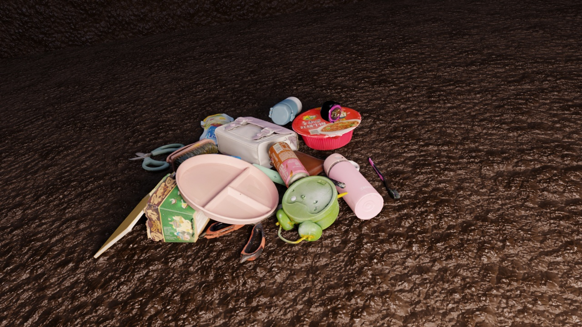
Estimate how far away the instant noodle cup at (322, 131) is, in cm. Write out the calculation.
Edge pixels: (291, 124), (360, 122)
Physical span parallel to the image plane ≈ 19.3 cm
Apparent span = √((360 − 291)² + (124 − 122)²) = 69 px
Focal length ≈ 420 px
Distance = focal length × physical span / apparent span = 420 × 19.3 / 69 = 117.5 cm
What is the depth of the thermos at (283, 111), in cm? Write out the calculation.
Edge pixels: (271, 119), (301, 102)
Physical span parallel to the image plane ≈ 10.3 cm
Apparent span = √((301 − 271)² + (119 − 102)²) = 34 px
Distance = focal length × physical span / apparent span = 420 × 10.3 / 34 = 127.2 cm
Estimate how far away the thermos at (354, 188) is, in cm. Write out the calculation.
Edge pixels: (330, 154), (375, 215)
Physical span parallel to the image plane ≈ 17.1 cm
Apparent span = √((375 − 330)² + (215 − 154)²) = 76 px
Distance = focal length × physical span / apparent span = 420 × 17.1 / 76 = 94.5 cm
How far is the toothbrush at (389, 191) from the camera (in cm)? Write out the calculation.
Edge pixels: (368, 159), (399, 198)
Physical span parallel to the image plane ≈ 11.8 cm
Apparent span = √((399 − 368)² + (198 − 159)²) = 50 px
Distance = focal length × physical span / apparent span = 420 × 11.8 / 50 = 99.1 cm
